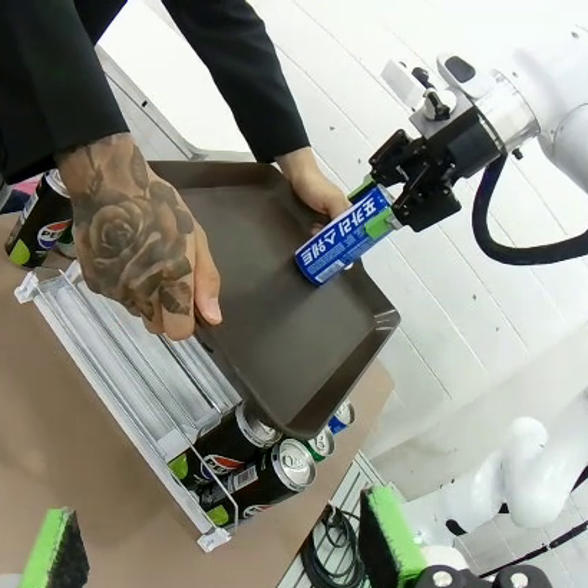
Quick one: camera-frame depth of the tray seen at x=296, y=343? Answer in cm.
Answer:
Around 53.6 cm.
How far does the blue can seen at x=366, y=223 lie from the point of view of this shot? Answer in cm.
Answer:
About 54.9 cm from the camera.
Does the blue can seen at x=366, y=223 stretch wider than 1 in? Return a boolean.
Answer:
true
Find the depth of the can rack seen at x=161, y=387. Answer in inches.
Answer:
The depth is 25.6 in.
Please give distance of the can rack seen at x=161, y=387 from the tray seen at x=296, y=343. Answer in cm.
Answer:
Straight line: 20.0 cm.
